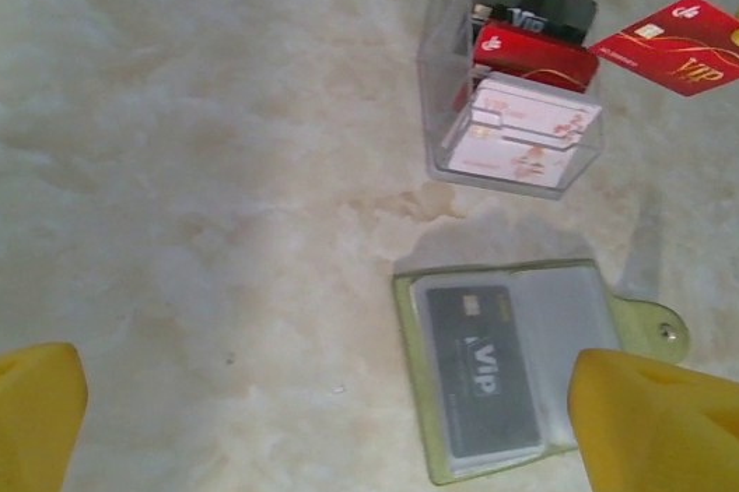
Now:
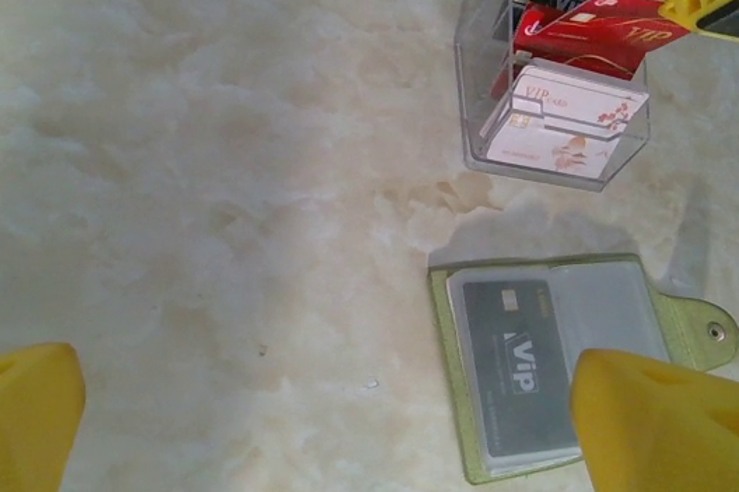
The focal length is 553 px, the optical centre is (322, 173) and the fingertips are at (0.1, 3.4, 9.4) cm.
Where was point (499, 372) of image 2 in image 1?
[462, 376]
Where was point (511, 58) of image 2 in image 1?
[471, 71]
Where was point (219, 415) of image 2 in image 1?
[186, 423]
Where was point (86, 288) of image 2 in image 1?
[53, 299]
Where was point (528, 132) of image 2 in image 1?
[488, 142]
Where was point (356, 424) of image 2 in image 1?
[323, 429]
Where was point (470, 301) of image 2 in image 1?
[434, 306]
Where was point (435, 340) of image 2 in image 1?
[400, 345]
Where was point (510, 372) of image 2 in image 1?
[472, 375]
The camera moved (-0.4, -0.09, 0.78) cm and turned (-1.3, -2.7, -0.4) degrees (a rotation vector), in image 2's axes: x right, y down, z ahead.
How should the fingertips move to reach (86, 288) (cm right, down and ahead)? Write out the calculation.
Match in image 1: (53, 299)
Lens distortion: small
Corrected for the turn = (53, 299) rotated by (1.3, 2.7, 0.4) degrees = (85, 282)
Disparity in y = 282 - 288 = -6 px, too small to triangulate
Depth by eye: about 24.3 cm
Right of the camera = (x - centre x) * depth / focal length = (86 - 322) * 24.3 / 553 = -10.4 cm
Down from the camera = (y - centre y) * depth / focal length = (288 - 173) * 24.3 / 553 = 5.1 cm
From the fingertips = (right, down, depth) - fingertips = (-10.4, 5.1, 24.3) - (0.1, 3.4, 9.4) = (-10.5, 1.7, 14.9) cm
If I closed now, would that point be between the fingertips? no
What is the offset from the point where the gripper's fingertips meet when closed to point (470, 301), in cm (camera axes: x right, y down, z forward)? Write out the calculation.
Match in image 1: (434, 306)
Lens distortion: small, but the parallax is too slight for a reliable depth
Depth by eye: about 29.3 cm
Right of the camera = (x - centre x) * depth / focal length = (470 - 322) * 29.3 / 553 = 7.8 cm
Down from the camera = (y - centre y) * depth / focal length = (301 - 173) * 29.3 / 553 = 6.8 cm
From the fingertips = (right, down, depth) - fingertips = (7.8, 6.8, 29.3) - (0.1, 3.4, 9.4) = (7.7, 3.4, 19.9) cm
If I closed now, would that point be between the fingertips? no
